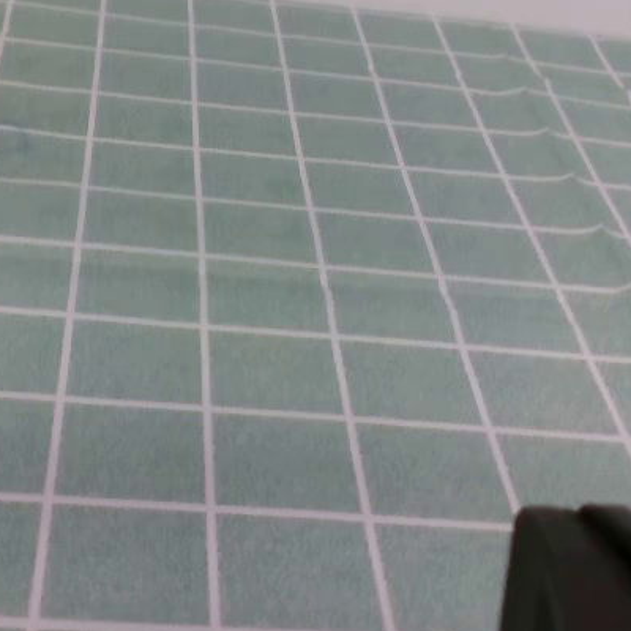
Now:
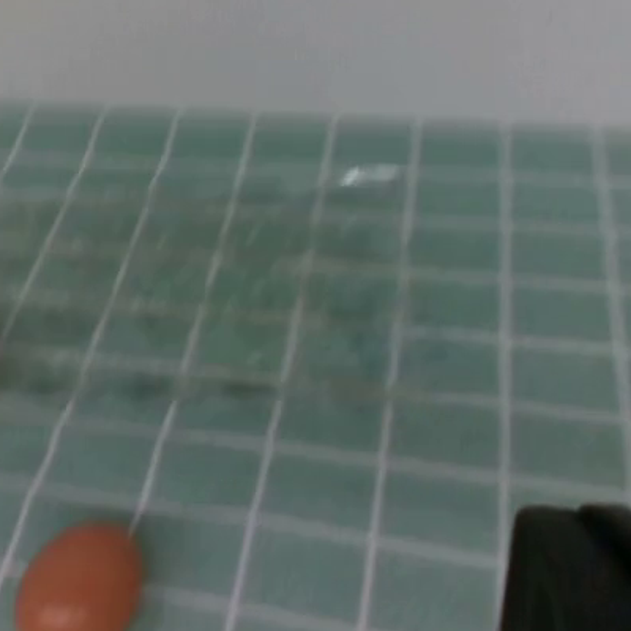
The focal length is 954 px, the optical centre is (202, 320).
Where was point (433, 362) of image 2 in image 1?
[15, 153]
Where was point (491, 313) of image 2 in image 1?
[78, 118]
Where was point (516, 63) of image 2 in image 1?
out of view
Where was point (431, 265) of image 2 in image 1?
[21, 78]
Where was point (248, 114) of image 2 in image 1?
out of view
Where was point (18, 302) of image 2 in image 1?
out of view
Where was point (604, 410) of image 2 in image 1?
[179, 196]
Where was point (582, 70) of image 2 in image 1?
out of view
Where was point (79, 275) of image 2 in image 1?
out of view
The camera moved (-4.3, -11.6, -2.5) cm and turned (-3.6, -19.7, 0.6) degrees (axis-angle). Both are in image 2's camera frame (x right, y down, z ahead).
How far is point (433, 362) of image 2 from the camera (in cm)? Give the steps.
Match in image 1: (15, 153)
Lens distortion: small
Without the rotation = (15, 153) rotated by (3.6, 19.7, -0.6) degrees = (344, 92)
Disparity in y = 92 − 362 = -270 px
Pixels from centre = 92 − 320 = -228 px
Depth = (focal length × move down − pixels from centre × move ahead) / disparity = (954 × (-11.6) − (-228) × (-2.5)) / (-270) = (-11066.4 − 570) / (-270) = -11636.4 / (-270) = 43.1 cm
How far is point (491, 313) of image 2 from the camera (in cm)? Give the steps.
Match in image 1: (78, 118)
Lens distortion: small
Without the rotation = (78, 118) rotated by (3.6, 19.7, -0.6) degrees = (408, 50)
Disparity in y = 50 − 313 = -263 px
Pixels from centre = 50 − 320 = -270 px
Depth = (focal length × move down − pixels from centre × move ahead) / disparity = (954 × (-11.6) − (-270) × (-2.5)) / (-263) = (-11066.4 − 675) / (-263) = -11741.4 / (-263) = 44.6 cm
